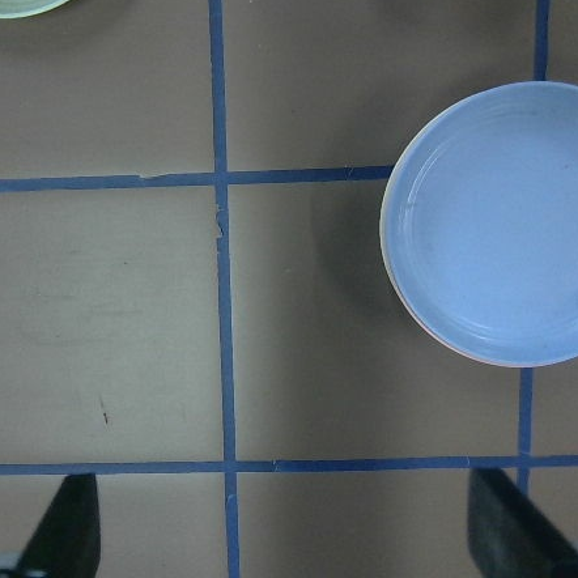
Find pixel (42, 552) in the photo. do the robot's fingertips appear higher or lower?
higher

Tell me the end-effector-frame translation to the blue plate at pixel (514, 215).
0.201 metres to the right, then 0.062 metres up, then 0.315 metres forward

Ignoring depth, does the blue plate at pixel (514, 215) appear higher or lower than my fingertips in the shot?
higher

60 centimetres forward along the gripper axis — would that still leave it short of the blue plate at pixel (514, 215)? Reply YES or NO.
NO

